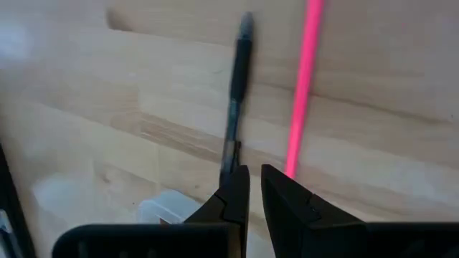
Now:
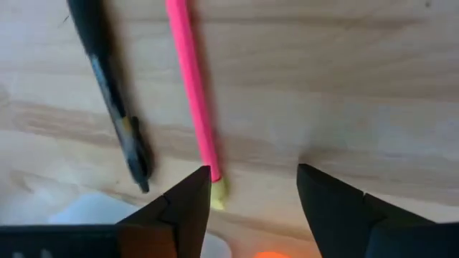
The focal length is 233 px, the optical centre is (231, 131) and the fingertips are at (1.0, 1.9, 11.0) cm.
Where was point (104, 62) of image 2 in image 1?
[238, 104]
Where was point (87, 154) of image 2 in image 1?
[180, 161]
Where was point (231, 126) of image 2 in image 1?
[310, 161]
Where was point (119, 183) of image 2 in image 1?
[197, 188]
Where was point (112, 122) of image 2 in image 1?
[223, 143]
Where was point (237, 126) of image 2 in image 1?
[315, 162]
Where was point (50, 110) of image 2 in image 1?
[170, 124]
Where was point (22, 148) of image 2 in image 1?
[125, 147]
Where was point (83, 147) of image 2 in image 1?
[179, 155]
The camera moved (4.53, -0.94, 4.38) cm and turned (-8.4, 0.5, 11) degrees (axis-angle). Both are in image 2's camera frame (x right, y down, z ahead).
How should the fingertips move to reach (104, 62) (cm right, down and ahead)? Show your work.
In image 1: (238, 104)
Lens distortion: small
Corrected for the turn = (238, 104) rotated by (8.4, -0.5, -11) degrees = (227, 68)
Shift in x = 227 − 104 = 123 px
Pixels from centre = 227 − 231 = -4 px
Depth = (focal length × move right − pixels from centre × move ahead) / shift = (233 × 4.53 − (-4) × 4.38) / 123 = (1055.49 − (-17.52)) / 123 = 1073.01 / 123 = 8.7 cm
Right of the camera = (x − centre x) × depth / focal length = (104 − 231) × 8.7 / 233 = -4.7 cm
Down from the camera = (y − centre y) × depth / focal length = (62 − 131) × 8.7 / 233 = -2.6 cm
From the fingertips = (right, down, depth) − fingertips = (-4.7, -2.6, 8.7) − (1.0, 1.9, 11.0) = (-5.7, -4.5, -2.3) cm
Between the fingers? no
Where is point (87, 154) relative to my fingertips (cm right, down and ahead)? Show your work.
In image 1: (180, 161)
Lens distortion: small
Corrected for the turn = (180, 161) rotated by (8.4, -0.5, -11) degrees = (182, 136)
Shift in x = 182 − 87 = 95 px
Pixels from centre = 182 − 231 = -49 px
Depth = (focal length × move right − pixels from centre × move ahead) / shift = (233 × 4.53 − (-49) × 4.38) / 95 = (1055.49 − (-214.62)) / 95 = 1270.11 / 95 = 13.4 cm
Right of the camera = (x − centre x) × depth / focal length = (87 − 231) × 13.4 / 233 = -8.3 cm
Down from the camera = (y − centre y) × depth / focal length = (154 − 131) × 13.4 / 233 = 1.3 cm
From the fingertips = (right, down, depth) − fingertips = (-8.3, 1.3, 13.4) − (1.0, 1.9, 11.0) = (-9.3, -0.6, 2.4) cm
Between the fingers? no
